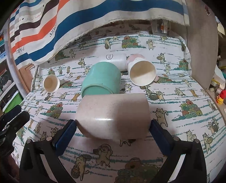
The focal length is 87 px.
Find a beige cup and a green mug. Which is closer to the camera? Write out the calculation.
Beige cup: pixel (113, 115), depth: about 10.5 cm
Green mug: pixel (101, 78), depth: about 16.2 cm
Comparison: 10.5 < 16.2
Closer: beige cup
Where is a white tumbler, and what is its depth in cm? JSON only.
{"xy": [114, 58], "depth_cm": 30.6}
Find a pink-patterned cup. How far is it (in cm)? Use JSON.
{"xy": [141, 71], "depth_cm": 26.6}
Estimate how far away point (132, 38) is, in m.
0.317
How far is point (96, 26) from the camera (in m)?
0.278
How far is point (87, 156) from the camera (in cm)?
12.3
